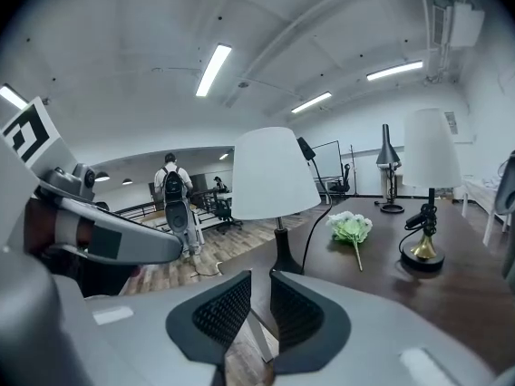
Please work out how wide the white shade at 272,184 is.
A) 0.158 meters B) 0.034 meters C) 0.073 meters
A
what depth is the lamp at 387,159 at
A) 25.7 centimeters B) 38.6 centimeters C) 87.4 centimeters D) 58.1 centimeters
D
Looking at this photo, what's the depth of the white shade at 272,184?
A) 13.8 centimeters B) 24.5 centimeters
B
